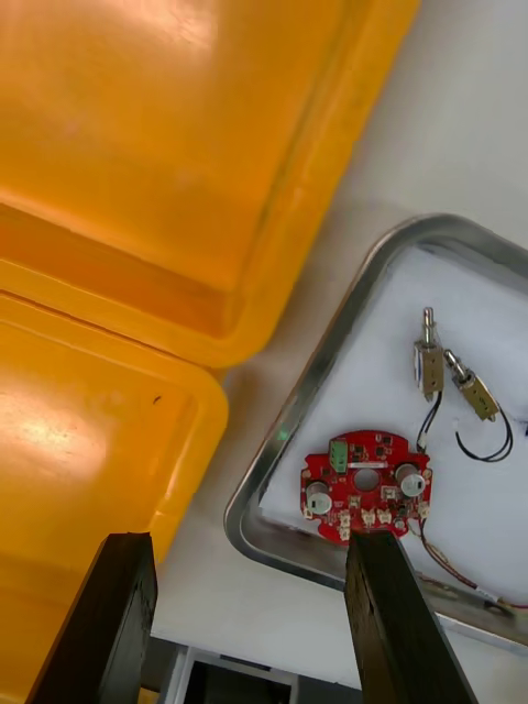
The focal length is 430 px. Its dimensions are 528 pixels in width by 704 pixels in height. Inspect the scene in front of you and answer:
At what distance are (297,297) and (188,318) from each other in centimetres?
8.2

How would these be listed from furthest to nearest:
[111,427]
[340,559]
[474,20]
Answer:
[340,559]
[111,427]
[474,20]

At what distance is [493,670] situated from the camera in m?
0.40

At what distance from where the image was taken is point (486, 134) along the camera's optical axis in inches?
9.20

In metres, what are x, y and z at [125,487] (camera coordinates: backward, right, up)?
(-0.315, -0.093, -0.107)

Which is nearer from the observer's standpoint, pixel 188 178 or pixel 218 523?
pixel 188 178

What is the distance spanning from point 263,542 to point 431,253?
22.4cm

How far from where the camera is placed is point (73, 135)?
23.1cm

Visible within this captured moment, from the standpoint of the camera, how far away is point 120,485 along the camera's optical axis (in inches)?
12.36

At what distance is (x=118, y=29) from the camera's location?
213 millimetres

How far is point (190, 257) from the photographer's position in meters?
0.26

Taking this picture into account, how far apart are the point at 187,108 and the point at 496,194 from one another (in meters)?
0.18

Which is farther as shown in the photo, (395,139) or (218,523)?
(218,523)

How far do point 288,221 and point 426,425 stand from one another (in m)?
0.18

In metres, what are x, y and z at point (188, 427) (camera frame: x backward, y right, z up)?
(-0.224, -0.034, -0.045)

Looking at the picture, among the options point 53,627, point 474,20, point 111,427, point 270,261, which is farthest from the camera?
point 53,627

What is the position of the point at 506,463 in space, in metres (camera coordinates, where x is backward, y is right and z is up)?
(-0.304, 0.180, -0.087)

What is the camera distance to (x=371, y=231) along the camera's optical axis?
9.94 inches

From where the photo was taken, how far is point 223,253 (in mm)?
254

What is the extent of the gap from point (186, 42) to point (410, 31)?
114 millimetres

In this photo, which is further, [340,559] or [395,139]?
[340,559]

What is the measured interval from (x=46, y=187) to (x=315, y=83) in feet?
0.51

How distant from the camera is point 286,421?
0.861 feet
